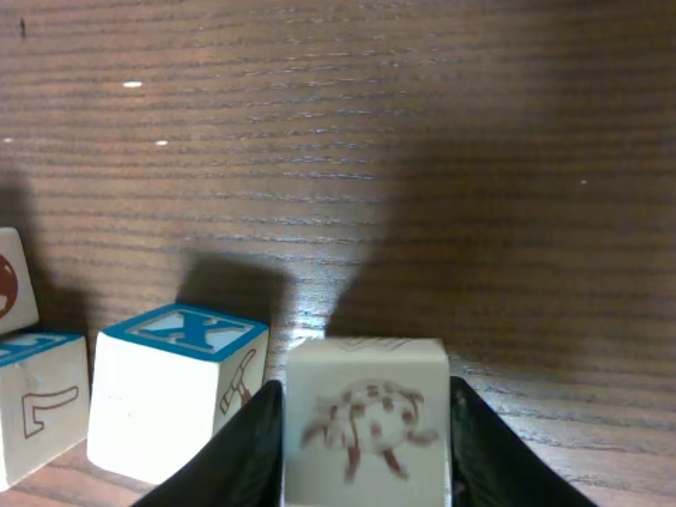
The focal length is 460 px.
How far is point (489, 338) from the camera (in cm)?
11.1
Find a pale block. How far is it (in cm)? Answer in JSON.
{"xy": [0, 393], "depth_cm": 10.7}
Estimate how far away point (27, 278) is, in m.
0.134
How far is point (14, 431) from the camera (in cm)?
11.0
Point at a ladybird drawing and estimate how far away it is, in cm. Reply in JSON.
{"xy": [366, 421], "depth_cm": 8.5}
